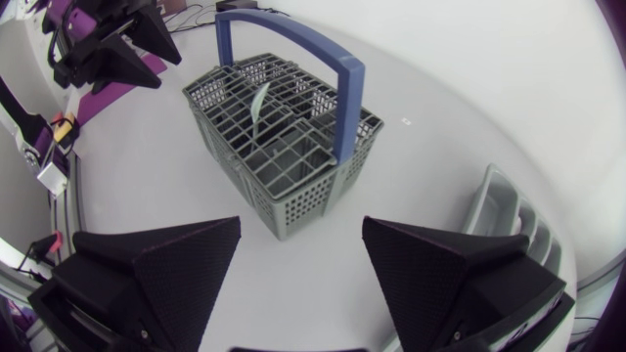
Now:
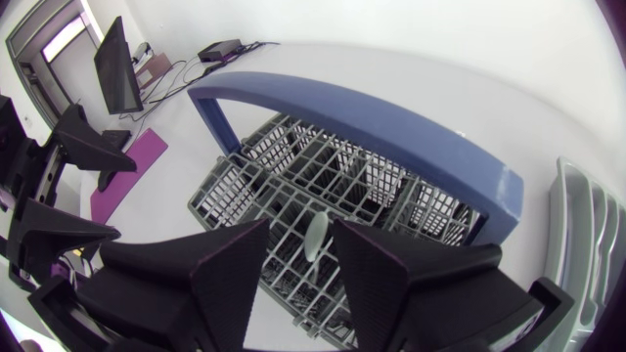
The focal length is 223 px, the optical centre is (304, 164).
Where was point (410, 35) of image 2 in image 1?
[398, 42]
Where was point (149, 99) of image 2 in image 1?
hidden
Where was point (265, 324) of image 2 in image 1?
[200, 204]
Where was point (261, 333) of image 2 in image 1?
[195, 211]
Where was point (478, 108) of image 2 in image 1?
[431, 111]
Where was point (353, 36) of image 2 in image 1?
[352, 28]
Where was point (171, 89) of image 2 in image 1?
[182, 26]
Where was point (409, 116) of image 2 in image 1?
[309, 32]
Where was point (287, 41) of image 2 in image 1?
[296, 15]
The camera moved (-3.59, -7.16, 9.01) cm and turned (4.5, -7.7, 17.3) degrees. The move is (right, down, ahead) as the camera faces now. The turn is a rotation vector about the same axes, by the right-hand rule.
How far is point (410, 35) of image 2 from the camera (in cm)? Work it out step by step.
Match in image 1: (398, 42)
Lens distortion: too large to triangulate
Depth by eye ≈ 47.3 cm
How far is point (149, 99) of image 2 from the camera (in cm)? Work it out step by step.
Match in image 1: hidden, so can't triangulate
Depth by eye ≈ 88.3 cm
